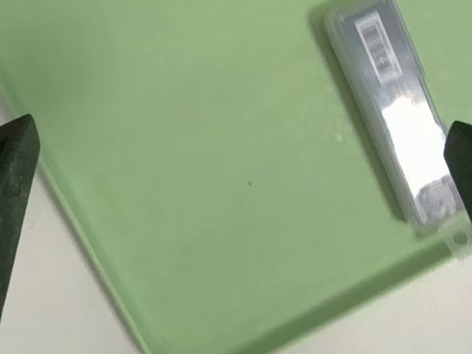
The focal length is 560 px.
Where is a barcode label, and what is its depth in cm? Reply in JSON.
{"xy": [369, 24], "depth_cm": 27.4}
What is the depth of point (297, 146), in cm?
29.2
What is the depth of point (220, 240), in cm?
29.4
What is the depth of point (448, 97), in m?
0.30
